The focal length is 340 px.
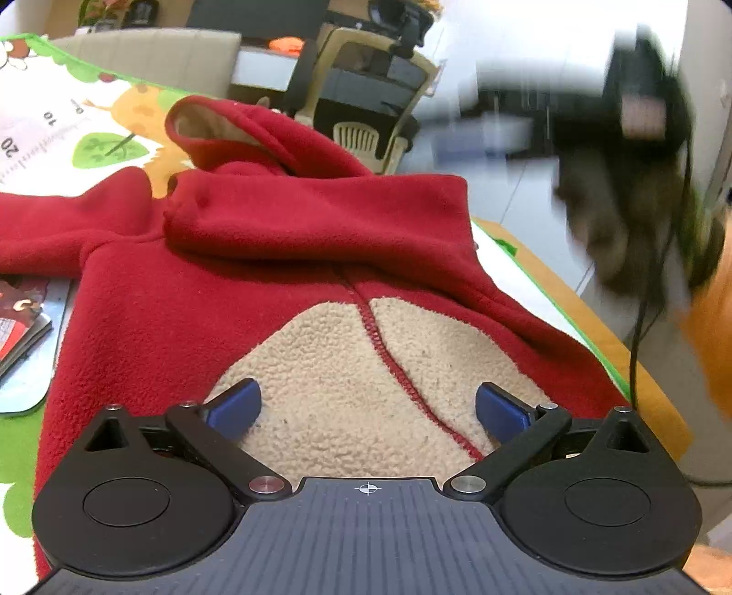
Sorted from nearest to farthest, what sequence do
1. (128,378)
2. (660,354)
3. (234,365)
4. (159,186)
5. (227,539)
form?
(227,539)
(128,378)
(234,365)
(159,186)
(660,354)

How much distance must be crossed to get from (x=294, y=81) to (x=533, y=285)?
2.986ft

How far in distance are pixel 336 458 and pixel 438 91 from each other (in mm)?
1696

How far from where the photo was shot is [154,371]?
0.13 m

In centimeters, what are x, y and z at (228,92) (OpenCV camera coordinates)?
(-58.6, -88.5, 116.1)

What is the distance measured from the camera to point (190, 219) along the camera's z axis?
18.4 centimetres

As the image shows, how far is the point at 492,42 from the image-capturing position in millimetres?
1022

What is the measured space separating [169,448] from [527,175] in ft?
3.66

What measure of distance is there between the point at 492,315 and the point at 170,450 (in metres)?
0.22

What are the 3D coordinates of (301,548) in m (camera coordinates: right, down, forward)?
(-0.010, 0.037, 0.042)

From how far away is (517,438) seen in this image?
0.08 metres

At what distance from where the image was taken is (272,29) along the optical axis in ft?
4.16

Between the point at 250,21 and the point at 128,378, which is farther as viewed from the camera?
the point at 250,21

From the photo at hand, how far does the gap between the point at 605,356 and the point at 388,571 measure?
385mm

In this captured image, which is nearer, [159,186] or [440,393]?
[440,393]

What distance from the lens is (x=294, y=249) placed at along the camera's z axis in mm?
207

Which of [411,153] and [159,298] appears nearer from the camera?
[159,298]

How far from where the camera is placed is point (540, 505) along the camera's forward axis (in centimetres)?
4.8

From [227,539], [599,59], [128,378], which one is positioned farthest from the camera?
[599,59]

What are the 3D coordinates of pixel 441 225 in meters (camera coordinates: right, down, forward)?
(0.060, -0.063, 0.272)

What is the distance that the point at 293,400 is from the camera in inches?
5.54

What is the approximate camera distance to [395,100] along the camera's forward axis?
114.1 cm

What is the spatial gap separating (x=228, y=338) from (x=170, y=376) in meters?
0.04
